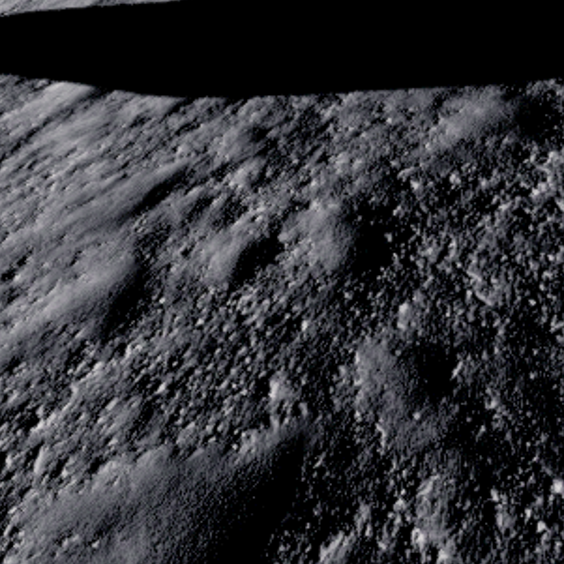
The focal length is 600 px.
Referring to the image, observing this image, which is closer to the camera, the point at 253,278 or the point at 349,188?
the point at 253,278

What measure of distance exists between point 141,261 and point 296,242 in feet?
4.98

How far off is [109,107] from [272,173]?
4077 millimetres

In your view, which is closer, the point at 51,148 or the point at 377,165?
the point at 377,165

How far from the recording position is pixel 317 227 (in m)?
5.32

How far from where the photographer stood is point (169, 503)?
3711 mm

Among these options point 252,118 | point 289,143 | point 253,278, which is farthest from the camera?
point 252,118

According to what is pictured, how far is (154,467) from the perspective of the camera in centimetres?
394

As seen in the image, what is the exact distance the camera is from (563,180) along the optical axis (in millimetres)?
4676

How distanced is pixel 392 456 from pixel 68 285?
11.8ft

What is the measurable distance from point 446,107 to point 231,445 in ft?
13.6

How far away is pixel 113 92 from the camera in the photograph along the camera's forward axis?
9.46 meters

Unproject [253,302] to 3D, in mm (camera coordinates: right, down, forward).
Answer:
(-206, 124, 4848)

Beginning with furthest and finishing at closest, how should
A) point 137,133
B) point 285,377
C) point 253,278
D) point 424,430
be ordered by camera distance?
point 137,133, point 253,278, point 285,377, point 424,430

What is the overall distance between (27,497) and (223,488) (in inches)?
52.1

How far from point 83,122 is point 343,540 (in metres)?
7.48

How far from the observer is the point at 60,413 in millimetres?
4558

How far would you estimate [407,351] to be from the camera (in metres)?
3.96

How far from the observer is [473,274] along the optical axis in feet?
14.0

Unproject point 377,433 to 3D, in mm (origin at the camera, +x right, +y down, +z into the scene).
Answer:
(563, 838, 3588)

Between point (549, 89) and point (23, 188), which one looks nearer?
point (549, 89)

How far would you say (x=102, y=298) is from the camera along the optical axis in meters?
5.45

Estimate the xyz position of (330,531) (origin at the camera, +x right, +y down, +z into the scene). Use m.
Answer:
(0.26, 1.23, 3.25)
